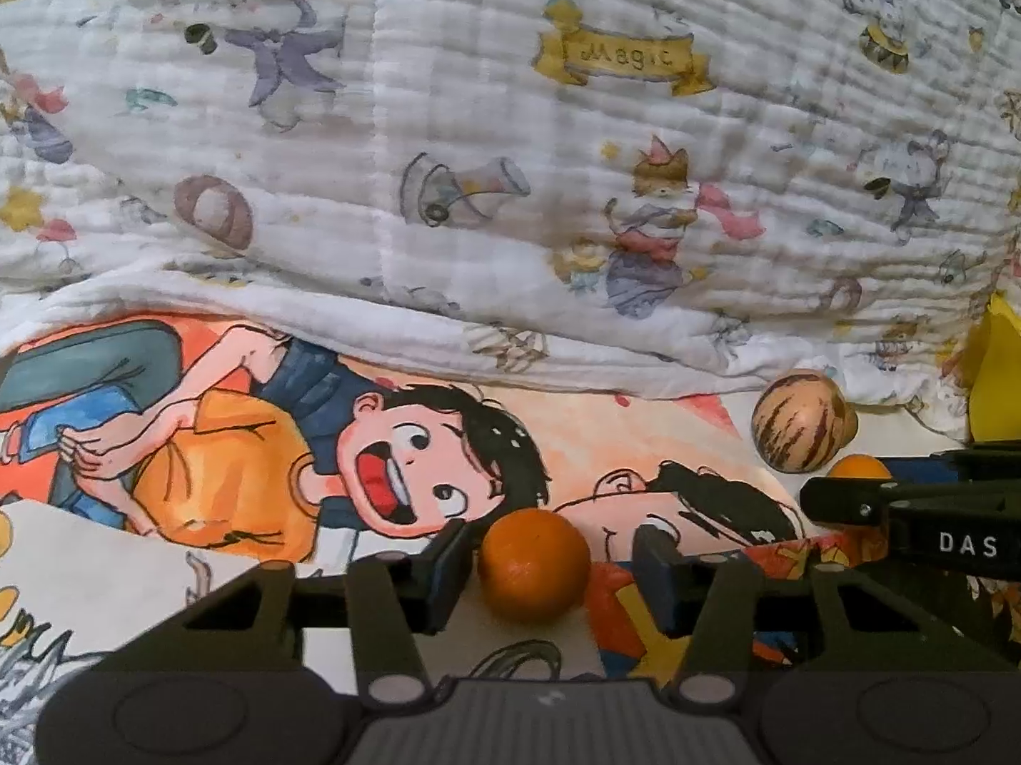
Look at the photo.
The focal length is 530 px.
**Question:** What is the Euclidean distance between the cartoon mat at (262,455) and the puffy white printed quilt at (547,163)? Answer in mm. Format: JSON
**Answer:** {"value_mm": 146}

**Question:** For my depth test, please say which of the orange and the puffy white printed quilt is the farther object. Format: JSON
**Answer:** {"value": "puffy white printed quilt"}

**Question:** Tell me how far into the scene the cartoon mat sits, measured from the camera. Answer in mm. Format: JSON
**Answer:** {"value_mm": 166}

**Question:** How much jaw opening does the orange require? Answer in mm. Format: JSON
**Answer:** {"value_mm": 33}

